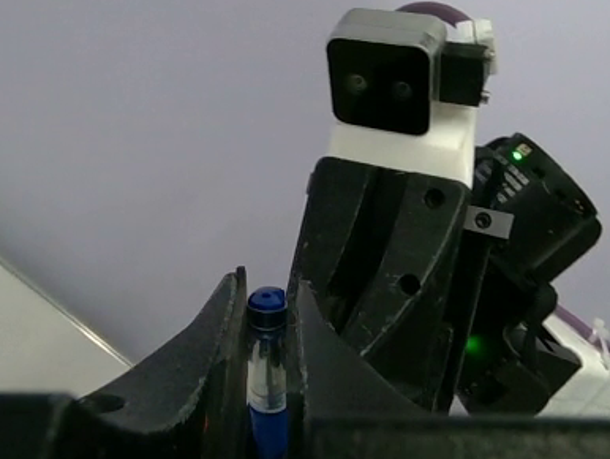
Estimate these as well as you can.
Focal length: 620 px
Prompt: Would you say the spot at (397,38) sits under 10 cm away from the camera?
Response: No.

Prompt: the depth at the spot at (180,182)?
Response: Around 75 cm.

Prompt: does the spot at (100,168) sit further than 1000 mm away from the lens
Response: No.

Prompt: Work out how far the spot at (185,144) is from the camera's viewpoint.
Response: 73 cm from the camera.

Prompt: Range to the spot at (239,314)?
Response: Roughly 12 cm.

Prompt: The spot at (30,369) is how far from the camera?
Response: The camera is 64 cm from the spot at (30,369).

